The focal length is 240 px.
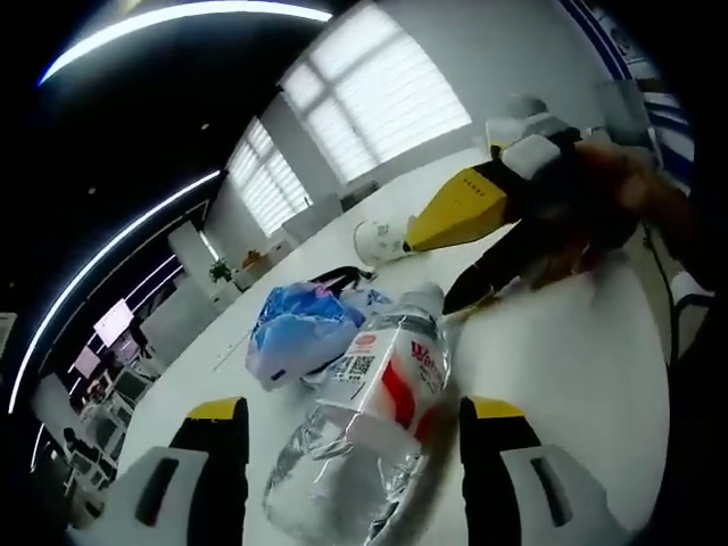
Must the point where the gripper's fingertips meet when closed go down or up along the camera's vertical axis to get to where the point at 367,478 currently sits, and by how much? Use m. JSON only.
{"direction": "down", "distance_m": 0.024}

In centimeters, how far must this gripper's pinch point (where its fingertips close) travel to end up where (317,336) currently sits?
7.6

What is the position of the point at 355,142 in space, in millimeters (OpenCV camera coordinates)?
(-36, -1639, 2346)

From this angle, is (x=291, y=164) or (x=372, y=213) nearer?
(x=372, y=213)

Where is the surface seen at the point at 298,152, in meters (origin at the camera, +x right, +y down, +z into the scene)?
(-0.815, -1.847, 2.828)

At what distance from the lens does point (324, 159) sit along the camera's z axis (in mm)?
2710

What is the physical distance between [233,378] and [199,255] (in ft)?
18.578

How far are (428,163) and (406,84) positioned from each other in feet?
2.765

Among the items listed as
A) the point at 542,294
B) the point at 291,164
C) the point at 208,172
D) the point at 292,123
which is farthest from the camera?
the point at 208,172

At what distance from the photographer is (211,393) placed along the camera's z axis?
0.327 m

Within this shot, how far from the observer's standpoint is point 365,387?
100 millimetres

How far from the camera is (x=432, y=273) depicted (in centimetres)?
26.7

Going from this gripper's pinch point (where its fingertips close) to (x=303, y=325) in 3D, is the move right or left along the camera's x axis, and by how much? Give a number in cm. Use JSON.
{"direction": "left", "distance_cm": 4.2}

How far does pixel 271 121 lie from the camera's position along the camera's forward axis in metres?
2.646

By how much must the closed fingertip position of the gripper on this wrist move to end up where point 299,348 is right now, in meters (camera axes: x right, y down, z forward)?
(-0.046, -0.002, 0.065)

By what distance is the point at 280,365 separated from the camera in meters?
0.187

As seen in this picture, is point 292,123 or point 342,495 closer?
point 342,495

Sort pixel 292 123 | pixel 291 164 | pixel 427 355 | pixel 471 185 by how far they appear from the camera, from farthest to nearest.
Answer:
pixel 291 164 → pixel 292 123 → pixel 427 355 → pixel 471 185

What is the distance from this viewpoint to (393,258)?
0.344 meters

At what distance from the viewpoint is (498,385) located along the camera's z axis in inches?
4.59

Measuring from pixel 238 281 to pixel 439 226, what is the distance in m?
3.738

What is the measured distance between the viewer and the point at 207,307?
1.185m

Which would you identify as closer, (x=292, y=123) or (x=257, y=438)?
(x=257, y=438)

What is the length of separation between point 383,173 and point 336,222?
5.123 feet

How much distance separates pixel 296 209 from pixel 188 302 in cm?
286.8

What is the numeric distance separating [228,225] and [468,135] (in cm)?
538.4

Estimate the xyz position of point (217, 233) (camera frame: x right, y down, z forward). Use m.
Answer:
(-3.637, -1.430, 5.357)
